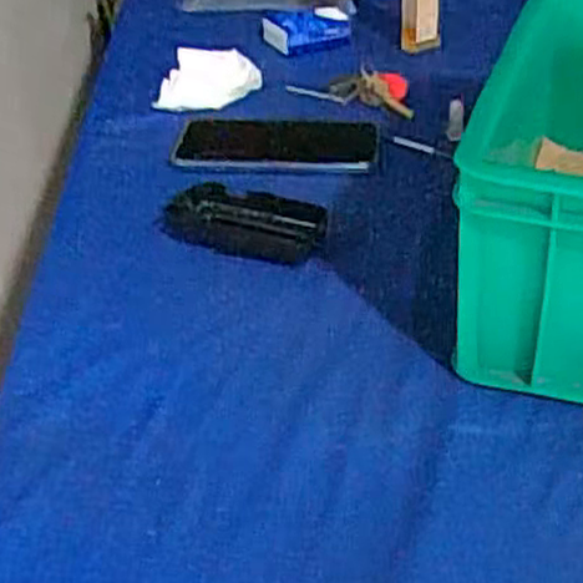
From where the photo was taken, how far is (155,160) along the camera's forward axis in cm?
72.3

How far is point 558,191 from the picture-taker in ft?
1.37

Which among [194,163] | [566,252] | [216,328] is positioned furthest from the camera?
[194,163]

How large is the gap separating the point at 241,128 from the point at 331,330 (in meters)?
0.26

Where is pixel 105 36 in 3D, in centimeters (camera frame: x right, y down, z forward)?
(-32.2, -44.7, 163.0)

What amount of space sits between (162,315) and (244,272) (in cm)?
6.7

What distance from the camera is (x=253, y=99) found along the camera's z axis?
2.635 feet

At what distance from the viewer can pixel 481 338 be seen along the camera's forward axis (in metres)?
0.49

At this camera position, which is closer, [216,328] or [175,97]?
[216,328]

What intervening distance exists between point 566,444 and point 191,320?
0.24m

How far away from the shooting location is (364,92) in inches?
31.52

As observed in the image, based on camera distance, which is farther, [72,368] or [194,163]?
[194,163]

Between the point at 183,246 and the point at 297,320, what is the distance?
0.12 m

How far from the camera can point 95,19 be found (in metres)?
1.61

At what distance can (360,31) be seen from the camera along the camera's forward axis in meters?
0.89

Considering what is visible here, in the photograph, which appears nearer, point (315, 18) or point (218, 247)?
point (218, 247)

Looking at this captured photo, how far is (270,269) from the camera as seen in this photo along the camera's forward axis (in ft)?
2.01

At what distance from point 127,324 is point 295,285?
10.7 centimetres

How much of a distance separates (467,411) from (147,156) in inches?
13.96

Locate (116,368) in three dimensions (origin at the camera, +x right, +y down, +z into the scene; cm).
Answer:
(-10.2, 4.5, 54.7)

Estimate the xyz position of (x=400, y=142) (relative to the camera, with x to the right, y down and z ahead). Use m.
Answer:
(0.090, -0.123, 0.736)

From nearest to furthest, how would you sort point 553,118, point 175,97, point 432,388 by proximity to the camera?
point 432,388 → point 553,118 → point 175,97

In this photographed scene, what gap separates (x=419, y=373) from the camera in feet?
1.69
